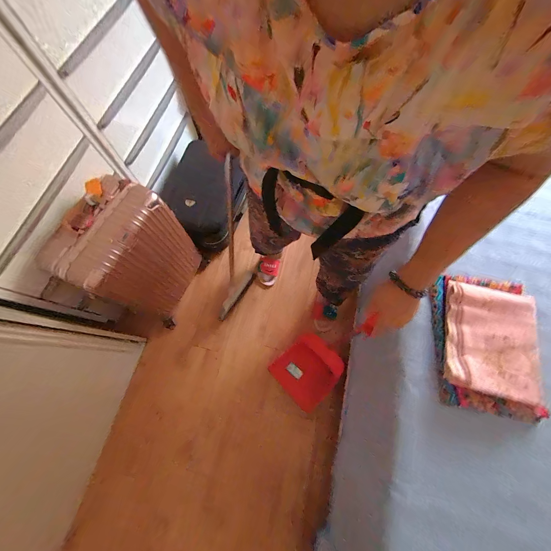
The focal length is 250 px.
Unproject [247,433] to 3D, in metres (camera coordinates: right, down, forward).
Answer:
(-0.124, 0.696, 1.084)

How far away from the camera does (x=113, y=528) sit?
3.255ft

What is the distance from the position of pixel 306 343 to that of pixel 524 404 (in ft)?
2.531

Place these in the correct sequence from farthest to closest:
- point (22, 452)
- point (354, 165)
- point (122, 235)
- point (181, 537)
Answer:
point (181, 537) → point (22, 452) → point (122, 235) → point (354, 165)

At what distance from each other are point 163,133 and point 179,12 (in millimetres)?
1202

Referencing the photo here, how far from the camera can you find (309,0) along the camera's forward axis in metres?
0.150

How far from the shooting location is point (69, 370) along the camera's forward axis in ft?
3.388

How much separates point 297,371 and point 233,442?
0.404 m

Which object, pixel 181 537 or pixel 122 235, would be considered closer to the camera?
pixel 122 235

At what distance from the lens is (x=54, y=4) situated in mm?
642

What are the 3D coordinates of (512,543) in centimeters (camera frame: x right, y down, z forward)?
(52.3, 59.3, 54.3)

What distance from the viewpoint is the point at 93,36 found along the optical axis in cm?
75.7

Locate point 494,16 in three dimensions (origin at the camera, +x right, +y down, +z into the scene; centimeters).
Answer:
(12.6, -14.8, 14.1)

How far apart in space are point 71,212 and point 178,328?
68.1cm

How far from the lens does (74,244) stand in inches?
29.18

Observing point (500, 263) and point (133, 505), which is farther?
point (133, 505)

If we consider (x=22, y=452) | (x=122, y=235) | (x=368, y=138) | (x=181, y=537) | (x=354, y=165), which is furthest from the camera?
(x=181, y=537)

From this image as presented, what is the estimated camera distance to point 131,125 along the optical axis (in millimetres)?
1011

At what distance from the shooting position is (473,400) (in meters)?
0.648

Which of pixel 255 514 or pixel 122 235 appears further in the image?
pixel 255 514

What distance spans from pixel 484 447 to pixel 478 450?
3.3cm

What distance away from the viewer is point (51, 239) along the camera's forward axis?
0.752 m

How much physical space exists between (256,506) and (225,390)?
445 millimetres
